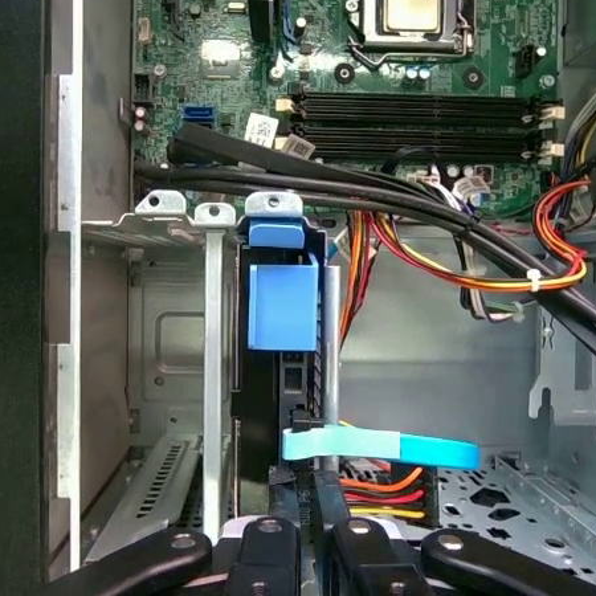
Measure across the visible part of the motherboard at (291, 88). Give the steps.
Actual size: about 24.5 cm
Edges: (133, 88), (556, 88)
Size in the image = 556 - 133 = 423 px
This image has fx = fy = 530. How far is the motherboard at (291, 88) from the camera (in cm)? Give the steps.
Depth = focal length * actual size / size in the image = 530 * 24.5 / 423 = 30.7 cm
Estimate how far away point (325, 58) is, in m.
0.300
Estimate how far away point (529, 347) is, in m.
0.324
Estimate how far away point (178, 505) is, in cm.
21.7
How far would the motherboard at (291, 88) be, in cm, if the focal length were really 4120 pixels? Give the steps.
Depth = focal length * actual size / size in the image = 4120 * 24.5 / 423 = 238.6 cm
